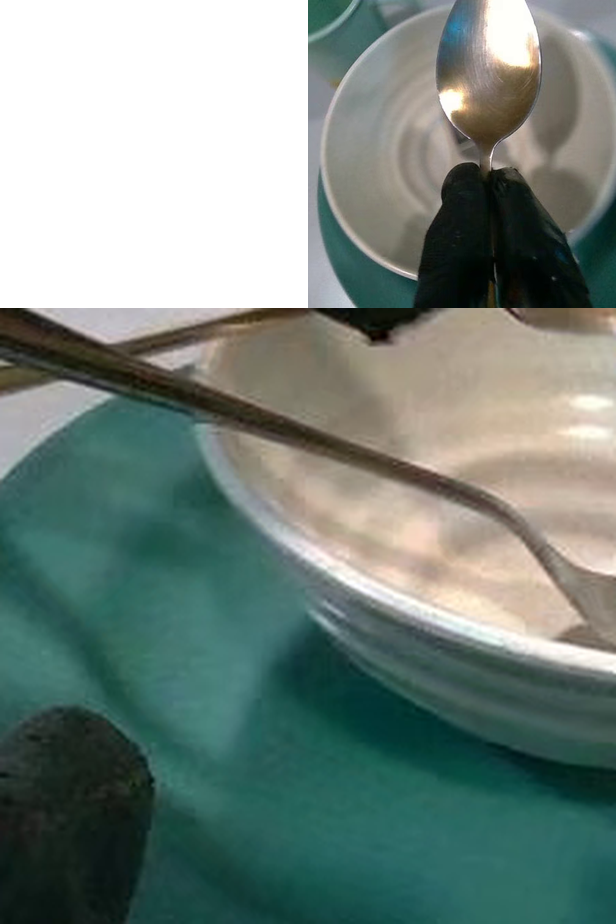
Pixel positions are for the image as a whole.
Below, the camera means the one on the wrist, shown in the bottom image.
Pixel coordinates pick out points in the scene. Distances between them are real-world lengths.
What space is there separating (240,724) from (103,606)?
0.038 meters

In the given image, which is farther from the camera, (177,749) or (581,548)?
(581,548)

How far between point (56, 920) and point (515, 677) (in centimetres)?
9.4

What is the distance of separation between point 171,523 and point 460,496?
66 mm

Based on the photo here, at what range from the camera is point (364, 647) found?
183mm

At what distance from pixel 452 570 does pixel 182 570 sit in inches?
2.27

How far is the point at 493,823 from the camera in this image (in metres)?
0.202

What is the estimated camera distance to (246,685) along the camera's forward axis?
227 millimetres

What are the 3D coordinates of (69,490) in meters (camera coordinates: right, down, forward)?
(-0.050, -0.026, 0.246)

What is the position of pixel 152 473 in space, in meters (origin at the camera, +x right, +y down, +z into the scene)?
(-0.034, -0.031, 0.259)

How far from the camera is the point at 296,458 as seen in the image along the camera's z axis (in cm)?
22.6

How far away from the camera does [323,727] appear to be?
22.1 cm

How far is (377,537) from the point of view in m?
0.237

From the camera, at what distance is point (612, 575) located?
23.7cm

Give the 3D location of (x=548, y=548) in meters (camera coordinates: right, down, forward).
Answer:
(0.051, -0.014, 0.234)

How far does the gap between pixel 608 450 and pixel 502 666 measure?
11.5 centimetres

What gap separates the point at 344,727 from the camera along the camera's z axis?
221mm

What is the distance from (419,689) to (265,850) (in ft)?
0.129

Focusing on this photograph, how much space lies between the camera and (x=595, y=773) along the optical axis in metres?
0.211
